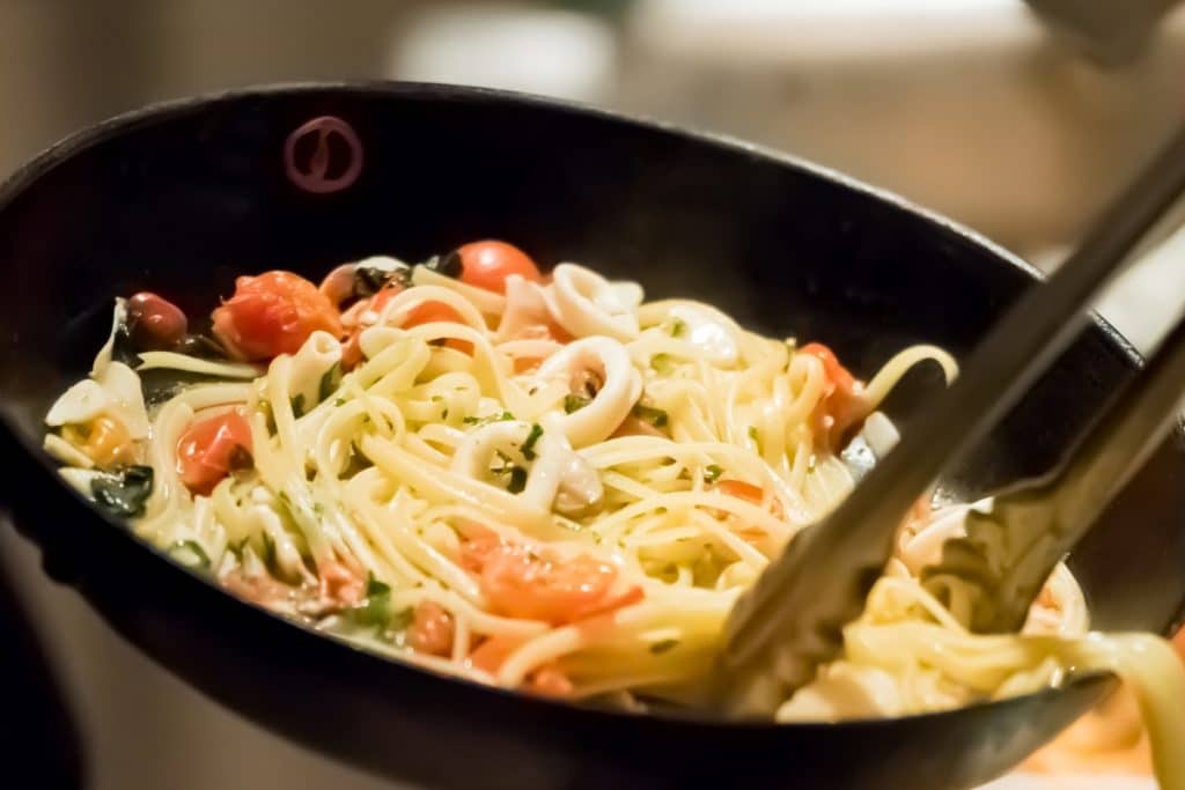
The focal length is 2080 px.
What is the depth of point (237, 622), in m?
0.38
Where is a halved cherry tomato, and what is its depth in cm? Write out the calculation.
Pixel: (544, 583)
Opposite edges: (461, 561), (639, 599)
Span in the image = sqrt((639 - 461)^2 + (599 - 561)^2) = 182 px
Physical span: about 3.8 cm
Distance = focal length * physical span / span in the image = 2080 * 3.8 / 182 = 43.4 cm
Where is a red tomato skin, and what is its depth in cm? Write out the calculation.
Pixel: (273, 315)
Opposite edges: (213, 326), (335, 305)
Span in the image = sqrt((335 - 213)^2 + (326 - 305)^2) = 124 px
Physical span: about 3.0 cm
Distance = focal length * physical span / span in the image = 2080 * 3.0 / 124 = 50.3 cm
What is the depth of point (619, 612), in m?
0.43
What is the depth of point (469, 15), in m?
0.69
